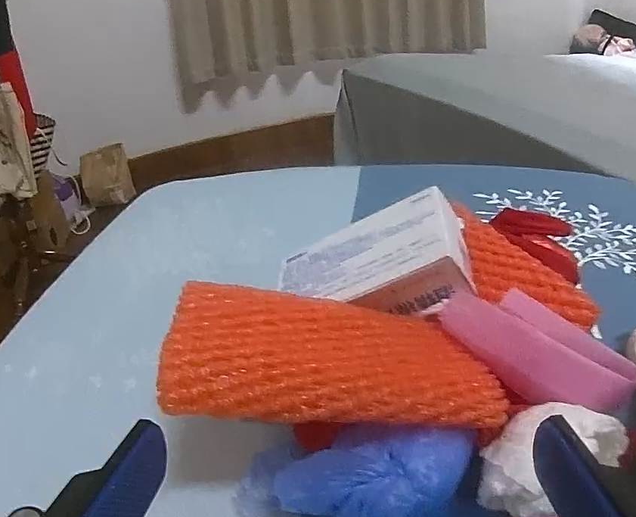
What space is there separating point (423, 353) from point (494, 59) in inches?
65.89

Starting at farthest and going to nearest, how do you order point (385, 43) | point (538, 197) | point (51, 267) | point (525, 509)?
point (385, 43), point (51, 267), point (538, 197), point (525, 509)

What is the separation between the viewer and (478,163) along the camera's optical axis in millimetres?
1011

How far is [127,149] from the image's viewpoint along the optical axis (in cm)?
197.9

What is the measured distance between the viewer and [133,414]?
239 mm

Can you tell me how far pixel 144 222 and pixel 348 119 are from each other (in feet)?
4.414

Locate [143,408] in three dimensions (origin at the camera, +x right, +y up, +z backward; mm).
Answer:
(-101, -84, -243)

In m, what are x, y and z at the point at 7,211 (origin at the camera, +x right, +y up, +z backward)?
(-0.973, 0.162, -1.213)

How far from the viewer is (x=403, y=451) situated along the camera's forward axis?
0.508ft

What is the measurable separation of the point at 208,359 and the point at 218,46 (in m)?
1.980

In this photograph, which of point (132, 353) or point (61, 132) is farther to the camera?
point (61, 132)

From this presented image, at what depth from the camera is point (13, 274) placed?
140.5cm

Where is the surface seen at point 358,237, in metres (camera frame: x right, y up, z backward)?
(0.021, 0.011, -0.244)

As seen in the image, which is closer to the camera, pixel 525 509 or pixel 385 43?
pixel 525 509

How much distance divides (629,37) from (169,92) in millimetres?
2574

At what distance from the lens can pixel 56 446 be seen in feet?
0.718

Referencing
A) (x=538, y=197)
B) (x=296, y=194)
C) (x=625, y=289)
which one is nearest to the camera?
(x=625, y=289)

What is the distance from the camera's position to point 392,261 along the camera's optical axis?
217 millimetres

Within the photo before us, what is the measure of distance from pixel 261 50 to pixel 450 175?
1.683 meters

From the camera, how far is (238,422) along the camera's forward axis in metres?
0.229

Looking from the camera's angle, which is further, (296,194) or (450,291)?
(296,194)

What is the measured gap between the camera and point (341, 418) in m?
0.154

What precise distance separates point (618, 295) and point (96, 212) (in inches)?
80.59
